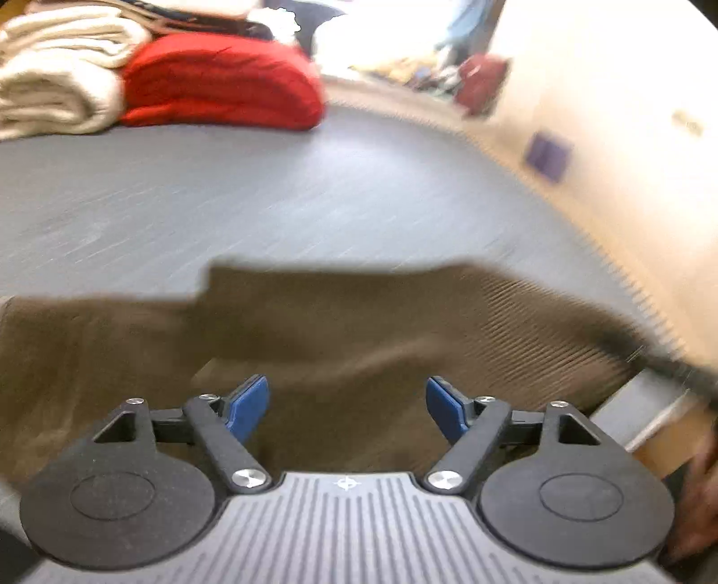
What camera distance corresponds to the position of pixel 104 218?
1.403 feet

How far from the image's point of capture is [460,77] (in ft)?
4.724

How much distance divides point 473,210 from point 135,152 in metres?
0.849

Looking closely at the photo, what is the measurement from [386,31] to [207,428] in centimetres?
197.0

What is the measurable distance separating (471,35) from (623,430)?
79.55 inches

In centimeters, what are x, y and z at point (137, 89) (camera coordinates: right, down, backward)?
(-61.4, -59.7, -64.8)

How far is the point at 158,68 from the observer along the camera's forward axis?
61.4cm

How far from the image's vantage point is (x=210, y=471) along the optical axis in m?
0.065

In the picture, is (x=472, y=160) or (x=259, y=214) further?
(x=472, y=160)

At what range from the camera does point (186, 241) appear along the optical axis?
0.437 meters

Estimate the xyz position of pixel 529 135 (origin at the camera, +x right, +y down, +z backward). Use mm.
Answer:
(876, -852, -1403)

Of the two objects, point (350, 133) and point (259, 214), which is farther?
point (350, 133)

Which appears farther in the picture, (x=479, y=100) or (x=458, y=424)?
(x=479, y=100)

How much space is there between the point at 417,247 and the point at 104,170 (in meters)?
0.686

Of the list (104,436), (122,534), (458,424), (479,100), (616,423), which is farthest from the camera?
(479,100)

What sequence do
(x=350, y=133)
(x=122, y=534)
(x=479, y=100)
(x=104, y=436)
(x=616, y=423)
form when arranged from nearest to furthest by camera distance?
(x=122, y=534) → (x=104, y=436) → (x=616, y=423) → (x=350, y=133) → (x=479, y=100)

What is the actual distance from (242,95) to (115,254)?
24.63 inches

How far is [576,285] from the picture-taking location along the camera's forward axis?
0.682 m

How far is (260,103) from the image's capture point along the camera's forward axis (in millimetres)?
789

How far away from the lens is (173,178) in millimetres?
561

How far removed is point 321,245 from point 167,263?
0.758 ft

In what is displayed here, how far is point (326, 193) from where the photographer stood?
645 millimetres

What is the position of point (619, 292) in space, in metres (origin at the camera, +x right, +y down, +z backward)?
(0.748, -0.030, -0.750)
